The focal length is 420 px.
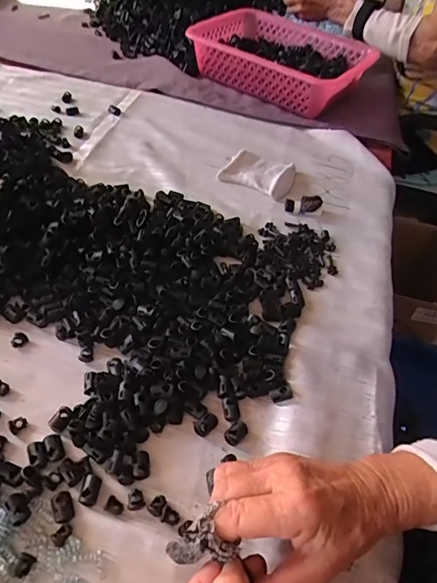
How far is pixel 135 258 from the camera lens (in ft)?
1.468

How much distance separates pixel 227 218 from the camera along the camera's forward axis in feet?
1.713

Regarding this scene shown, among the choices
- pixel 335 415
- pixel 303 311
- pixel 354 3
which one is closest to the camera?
pixel 335 415

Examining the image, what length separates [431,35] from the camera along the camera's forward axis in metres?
0.519

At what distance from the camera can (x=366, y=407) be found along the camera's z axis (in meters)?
0.380

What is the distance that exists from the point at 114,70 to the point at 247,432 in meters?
0.664

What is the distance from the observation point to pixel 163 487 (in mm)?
328

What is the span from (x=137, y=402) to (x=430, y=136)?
1.941 feet

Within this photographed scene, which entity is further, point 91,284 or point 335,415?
point 91,284

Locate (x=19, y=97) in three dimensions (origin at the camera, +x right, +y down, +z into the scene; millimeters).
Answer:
(-319, -311, 679)

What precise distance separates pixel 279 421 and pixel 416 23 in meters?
0.494

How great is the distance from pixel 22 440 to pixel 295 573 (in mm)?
227

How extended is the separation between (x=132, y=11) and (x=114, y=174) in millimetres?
471

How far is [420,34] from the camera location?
0.527 m

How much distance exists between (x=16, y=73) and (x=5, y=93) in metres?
0.063

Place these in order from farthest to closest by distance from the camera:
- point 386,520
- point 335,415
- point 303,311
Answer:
1. point 303,311
2. point 335,415
3. point 386,520

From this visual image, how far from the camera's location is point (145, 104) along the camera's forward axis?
2.245 feet

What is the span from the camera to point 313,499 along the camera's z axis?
0.249 m

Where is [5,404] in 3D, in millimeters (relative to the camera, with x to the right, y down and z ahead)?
(-180, 96, 358)

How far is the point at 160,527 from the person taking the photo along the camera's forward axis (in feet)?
1.008

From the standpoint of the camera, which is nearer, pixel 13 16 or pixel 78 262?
pixel 78 262

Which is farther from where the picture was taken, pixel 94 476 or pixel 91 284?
pixel 91 284

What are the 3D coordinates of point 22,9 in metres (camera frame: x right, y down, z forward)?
(-0.411, -0.591, 0.887)
